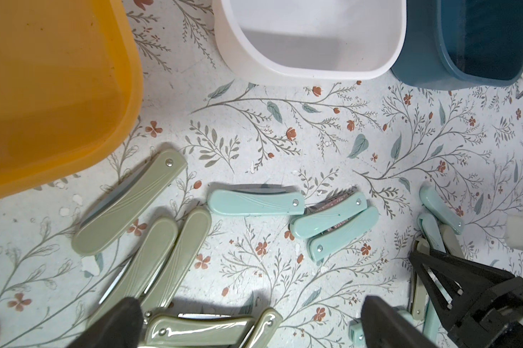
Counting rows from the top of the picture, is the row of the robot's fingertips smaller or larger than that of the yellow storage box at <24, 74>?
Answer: larger
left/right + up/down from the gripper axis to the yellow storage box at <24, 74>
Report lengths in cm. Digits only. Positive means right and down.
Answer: (-15.9, -7.2)
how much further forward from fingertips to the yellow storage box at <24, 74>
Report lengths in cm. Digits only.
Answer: 11.3
